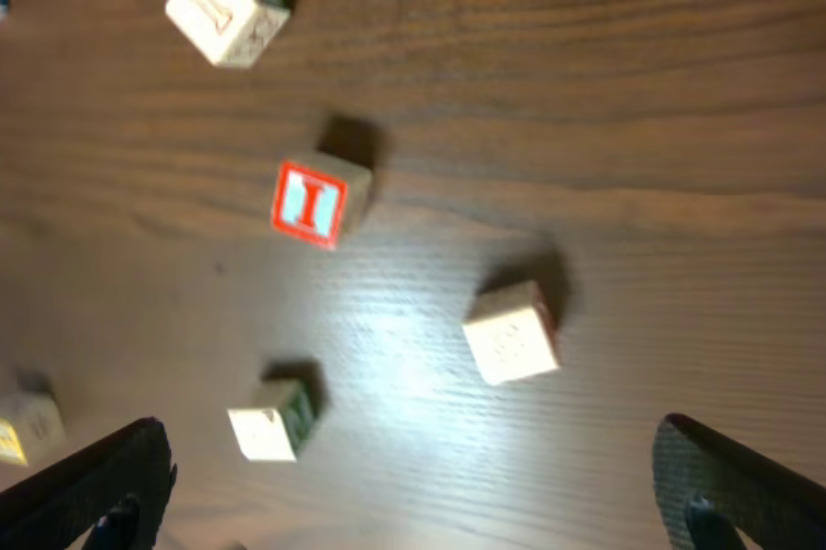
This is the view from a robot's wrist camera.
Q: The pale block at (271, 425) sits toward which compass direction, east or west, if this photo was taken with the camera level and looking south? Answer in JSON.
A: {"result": "east"}
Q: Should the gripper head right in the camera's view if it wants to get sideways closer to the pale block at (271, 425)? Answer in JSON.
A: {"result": "no"}
